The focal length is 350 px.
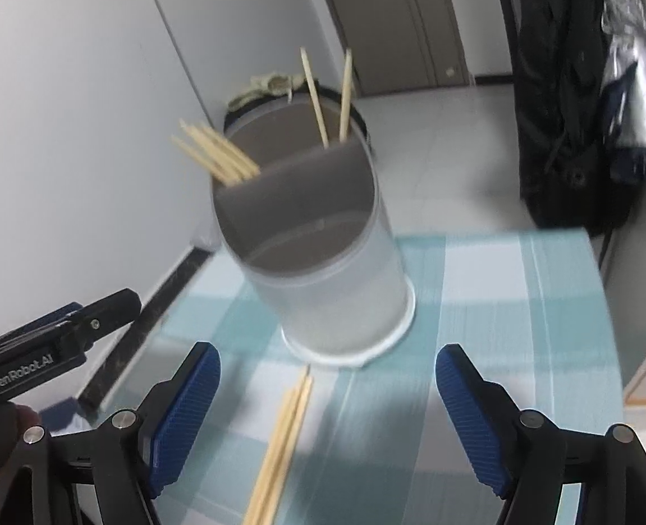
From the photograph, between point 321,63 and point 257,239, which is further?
point 321,63

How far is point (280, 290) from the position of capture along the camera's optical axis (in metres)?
0.206

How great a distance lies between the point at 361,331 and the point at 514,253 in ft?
0.553

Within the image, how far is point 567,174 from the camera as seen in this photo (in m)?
0.325

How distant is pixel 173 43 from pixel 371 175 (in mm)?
1347

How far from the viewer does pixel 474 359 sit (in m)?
0.227

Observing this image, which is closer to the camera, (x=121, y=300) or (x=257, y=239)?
(x=121, y=300)

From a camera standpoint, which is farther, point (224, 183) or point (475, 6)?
point (475, 6)

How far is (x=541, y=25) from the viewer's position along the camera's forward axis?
25.3 cm

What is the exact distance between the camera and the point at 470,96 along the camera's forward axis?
1869mm

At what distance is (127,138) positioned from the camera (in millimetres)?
979

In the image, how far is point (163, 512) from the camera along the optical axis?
0.195m

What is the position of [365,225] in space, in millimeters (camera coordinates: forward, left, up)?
(196, -24, 21)

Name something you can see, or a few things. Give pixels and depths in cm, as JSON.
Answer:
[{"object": "counter", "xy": [518, 316], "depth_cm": 23.8}, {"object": "holder", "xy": [321, 253], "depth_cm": 20.8}]

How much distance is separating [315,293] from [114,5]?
4.350ft

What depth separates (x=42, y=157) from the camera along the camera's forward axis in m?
0.723

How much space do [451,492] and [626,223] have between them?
437 millimetres

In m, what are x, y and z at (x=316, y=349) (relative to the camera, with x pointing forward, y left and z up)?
(0.251, 0.005, -0.064)
